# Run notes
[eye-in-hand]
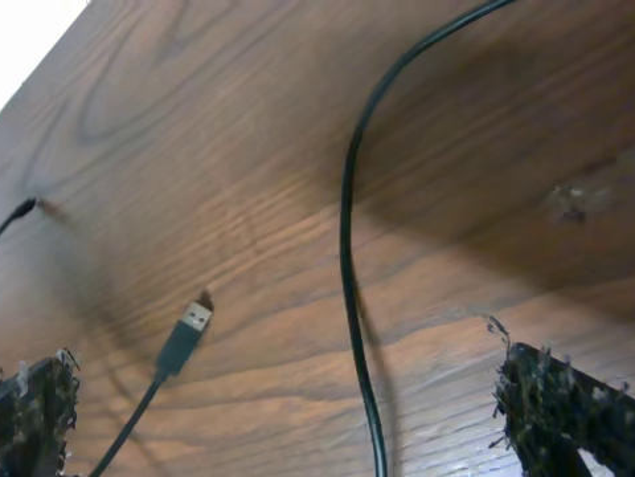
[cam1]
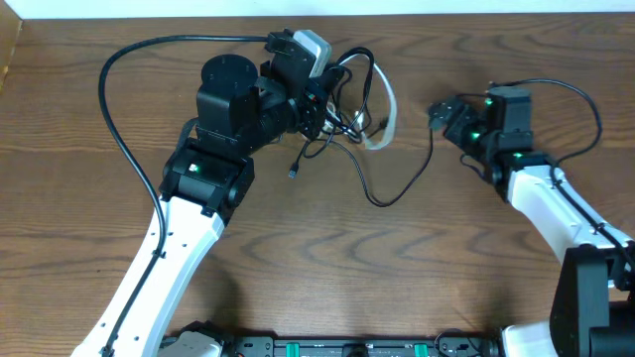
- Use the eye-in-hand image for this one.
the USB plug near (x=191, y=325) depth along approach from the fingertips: 131 millimetres.
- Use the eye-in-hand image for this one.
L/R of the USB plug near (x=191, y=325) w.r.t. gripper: Left.
